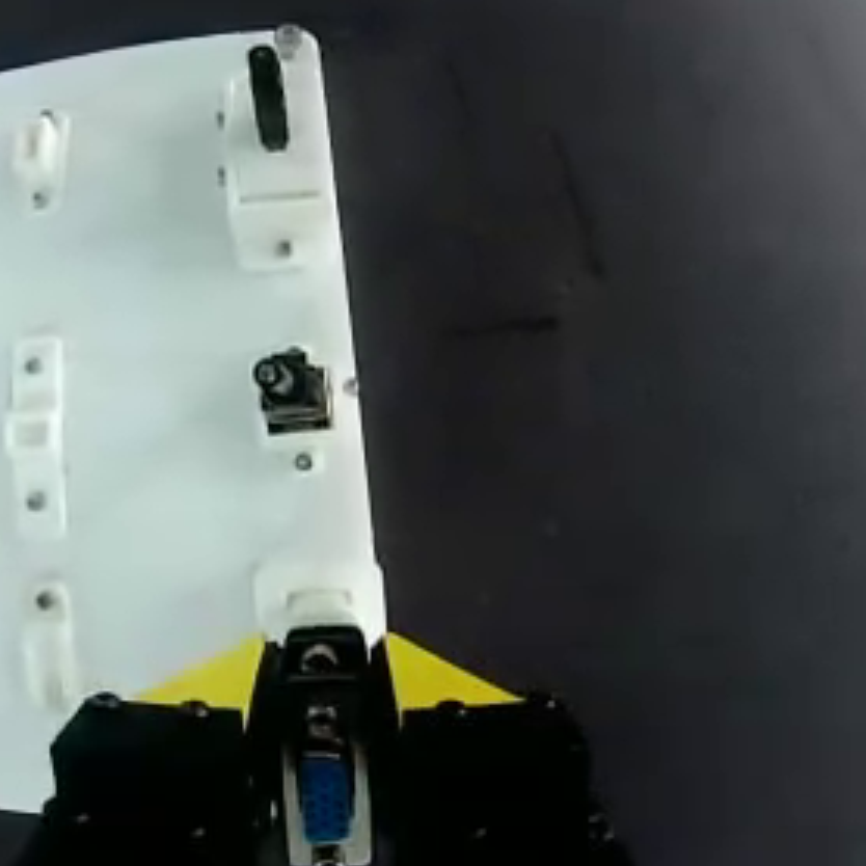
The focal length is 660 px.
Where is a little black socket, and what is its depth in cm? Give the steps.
Location: (291, 390)
Edge pixels: (284, 350), (304, 432)
Size in the image = sqrt((304 - 284)**2 + (432 - 350)**2) = 84 px
Real size ~ 2.1 cm
Distance = focal length * real size / size in the image = 660 * 2.1 / 84 = 16.5 cm
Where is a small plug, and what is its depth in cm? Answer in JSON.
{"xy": [325, 774], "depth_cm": 8.7}
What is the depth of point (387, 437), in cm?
19.4
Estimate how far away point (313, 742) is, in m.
0.089
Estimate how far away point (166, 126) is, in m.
0.196
